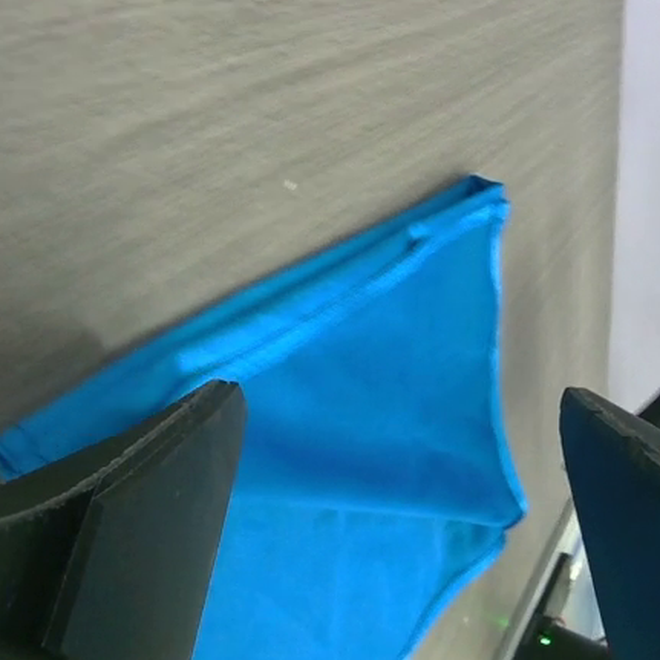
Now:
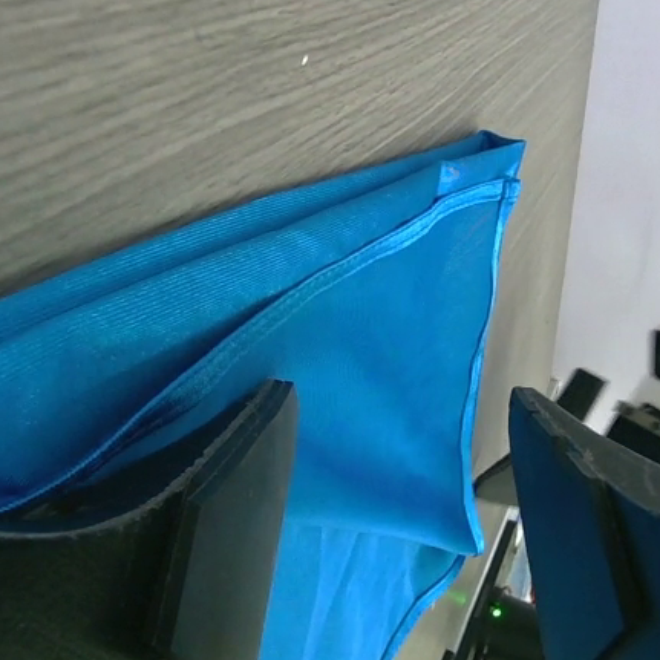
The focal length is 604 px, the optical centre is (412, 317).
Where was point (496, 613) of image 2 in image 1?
[545, 641]
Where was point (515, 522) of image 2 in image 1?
[569, 554]
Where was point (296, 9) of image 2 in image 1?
[282, 155]
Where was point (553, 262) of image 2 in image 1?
[593, 304]
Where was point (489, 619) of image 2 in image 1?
[537, 647]
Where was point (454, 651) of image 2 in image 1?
out of view
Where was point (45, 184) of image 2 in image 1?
[109, 293]
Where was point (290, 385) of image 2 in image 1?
moved
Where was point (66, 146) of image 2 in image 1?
[122, 269]
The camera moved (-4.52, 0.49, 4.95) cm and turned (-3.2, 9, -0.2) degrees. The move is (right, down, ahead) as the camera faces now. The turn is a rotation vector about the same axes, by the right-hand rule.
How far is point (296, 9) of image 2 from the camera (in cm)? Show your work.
Same point in image 1: (282, 155)
Lens distortion: small
Corrected for the turn = (282, 155) rotated by (3.2, -9, 0.2) degrees = (176, 109)
Disparity in x = 176 - 296 = -120 px
Pixels from centre = 176 - 412 = -236 px
Depth = (focal length · move right - pixels from centre · move ahead) / disparity = (604 · (-4.52) - (-236) · 4.95) / (-120) = (-2730.08 - (-1168.2)) / (-120) = -1561.88 / (-120) = 13.0 cm
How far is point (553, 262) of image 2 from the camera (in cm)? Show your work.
Same point in image 1: (593, 304)
Lens distortion: small
Corrected for the turn = (593, 304) rotated by (3.2, -9, 0.2) degrees = (494, 272)
Disparity in x = 494 - 553 = -59 px
Pixels from centre = 494 - 412 = 82 px
Depth = (focal length · move right - pixels from centre · move ahead) / disparity = (604 · (-4.52) - 82 · 4.95) / (-59) = (-2730.08 - 405.9) / (-59) = -3135.98 / (-59) = 53.2 cm
